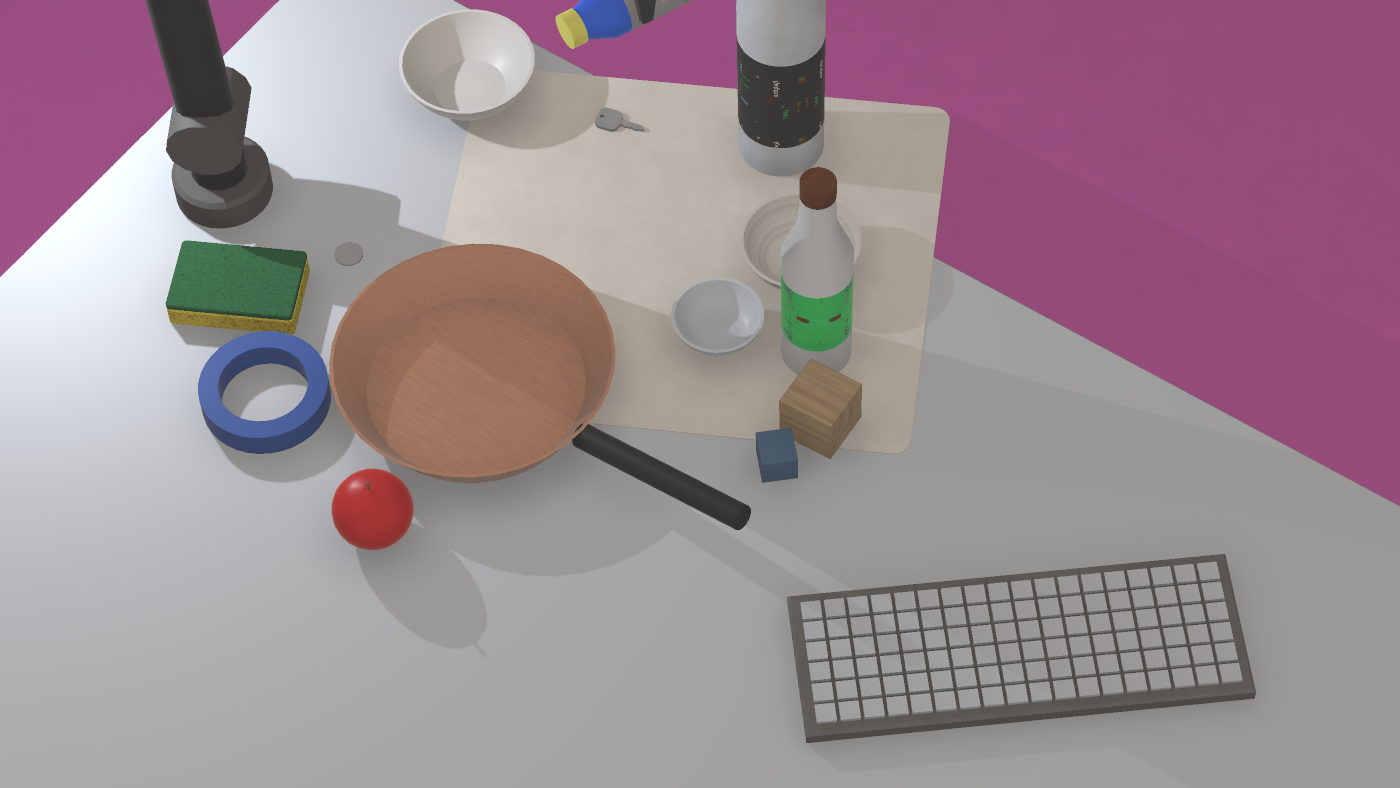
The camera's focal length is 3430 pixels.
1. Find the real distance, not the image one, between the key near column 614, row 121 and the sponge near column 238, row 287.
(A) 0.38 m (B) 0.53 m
(A) 0.38 m
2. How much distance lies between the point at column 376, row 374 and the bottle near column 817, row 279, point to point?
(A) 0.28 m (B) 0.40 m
(B) 0.40 m
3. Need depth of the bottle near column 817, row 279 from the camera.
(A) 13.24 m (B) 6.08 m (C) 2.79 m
(C) 2.79 m
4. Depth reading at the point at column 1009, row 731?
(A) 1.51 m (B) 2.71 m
(B) 2.71 m
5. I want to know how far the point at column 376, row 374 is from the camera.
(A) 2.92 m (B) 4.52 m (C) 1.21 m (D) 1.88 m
(A) 2.92 m
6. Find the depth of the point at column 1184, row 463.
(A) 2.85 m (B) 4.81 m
(A) 2.85 m
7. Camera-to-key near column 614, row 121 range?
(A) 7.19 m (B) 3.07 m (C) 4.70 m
(B) 3.07 m
